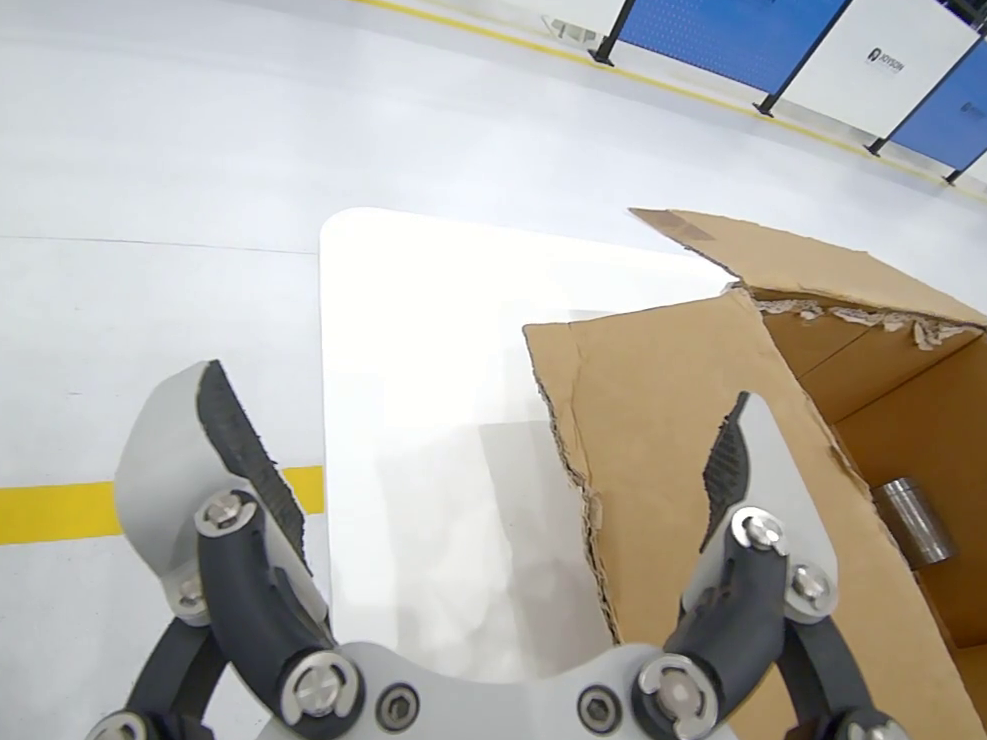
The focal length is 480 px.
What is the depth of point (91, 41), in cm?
140.7
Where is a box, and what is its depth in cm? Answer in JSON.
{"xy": [673, 435], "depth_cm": 20.9}
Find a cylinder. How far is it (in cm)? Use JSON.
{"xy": [915, 517], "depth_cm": 37.9}
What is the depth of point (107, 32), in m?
1.458
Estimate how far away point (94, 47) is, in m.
1.398
